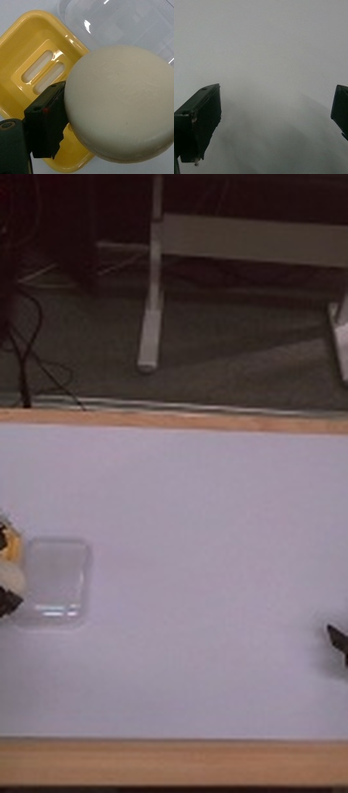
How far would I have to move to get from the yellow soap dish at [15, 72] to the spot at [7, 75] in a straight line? roughly 0.8 cm
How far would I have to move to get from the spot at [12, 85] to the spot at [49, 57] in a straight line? roughly 4.8 cm
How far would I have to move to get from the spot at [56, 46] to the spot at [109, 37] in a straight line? roughly 5.6 cm
